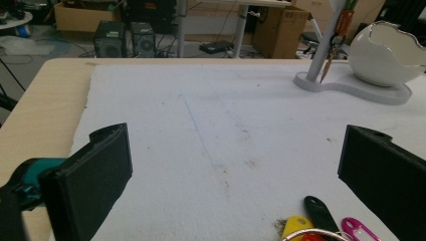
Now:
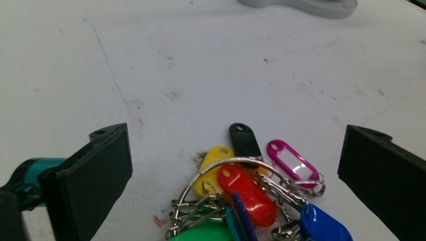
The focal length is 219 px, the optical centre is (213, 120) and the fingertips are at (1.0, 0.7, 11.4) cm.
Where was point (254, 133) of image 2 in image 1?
[328, 207]
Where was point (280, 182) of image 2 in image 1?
out of view
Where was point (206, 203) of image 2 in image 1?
out of view
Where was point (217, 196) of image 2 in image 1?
out of view
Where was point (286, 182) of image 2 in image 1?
out of view
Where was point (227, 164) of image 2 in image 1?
[308, 234]
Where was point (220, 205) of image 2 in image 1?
out of view
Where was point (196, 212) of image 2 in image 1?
out of view
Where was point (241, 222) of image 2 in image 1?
out of view
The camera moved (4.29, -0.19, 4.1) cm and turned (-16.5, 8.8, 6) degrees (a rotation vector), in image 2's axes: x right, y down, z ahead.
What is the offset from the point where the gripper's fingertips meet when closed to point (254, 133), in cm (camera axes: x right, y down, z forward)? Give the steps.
Same point in image 1: (328, 207)
Lens distortion: small
Without the rotation = (328, 207) rotated by (16.5, -8.8, -6) degrees = (287, 128)
Disparity in x = 287 - 254 = 33 px
Pixels from centre = 287 - 213 = 74 px
Depth = (focal length * move right - pixels from centre * move ahead) / disparity = (219 * 4.29 - 74 * 4.1) / 33 = (939.51 - 303.4) / 33 = 636.11 / 33 = 19.3 cm
Right of the camera = (x - centre x) * depth / focal length = (254 - 213) * 19.3 / 219 = 3.6 cm
Down from the camera = (y - centre y) * depth / focal length = (133 - 120) * 19.3 / 219 = 1.1 cm
From the fingertips = (right, down, depth) - fingertips = (3.6, 1.1, 19.3) - (1.0, 0.7, 11.4) = (2.6, 0.4, 7.9) cm
If I closed now, would that point be between the fingertips? no
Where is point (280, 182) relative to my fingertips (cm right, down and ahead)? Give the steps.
Same point in image 1: out of view, so can't triangulate
Depth by eye ~ 15.5 cm
Right of the camera = (x - centre x) * depth / focal length = (280 - 213) * 15.5 / 219 = 4.7 cm
Down from the camera = (y - centre y) * depth / focal length = (182 - 120) * 15.5 / 219 = 4.4 cm
From the fingertips = (right, down, depth) - fingertips = (4.7, 4.4, 15.5) - (1.0, 0.7, 11.4) = (3.7, 3.7, 4.1) cm
If I closed now, would that point be between the fingertips? no
